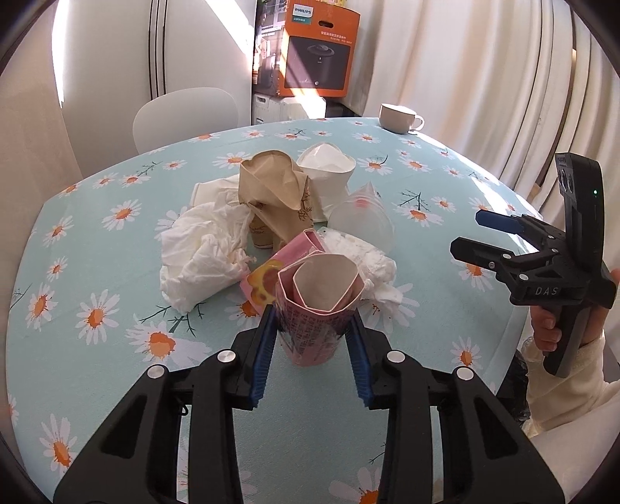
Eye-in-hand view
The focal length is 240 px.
> Please tell me the depth of the white paper cup seen at [328, 170] as seen from the camera. Use centimetres. Roughly is fine. Spell it out.
nineteen centimetres
> Camera-to-point seen at [271, 193] range in centimetres? Roughly is fine. Spell it out.
fifteen centimetres
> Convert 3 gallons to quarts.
3 gallons is equal to 12 quarts.
> Compare the depth of the point at [378, 56] and the point at [287, 410]; which is closer to the camera?
the point at [287, 410]
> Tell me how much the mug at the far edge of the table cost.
The photo doesn't show what the mug cost, so I can't tell.
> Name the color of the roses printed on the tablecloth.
They're daisies, not roses; white with orange centers.
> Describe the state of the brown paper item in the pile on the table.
Crumpled
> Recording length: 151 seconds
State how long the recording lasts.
151 seconds
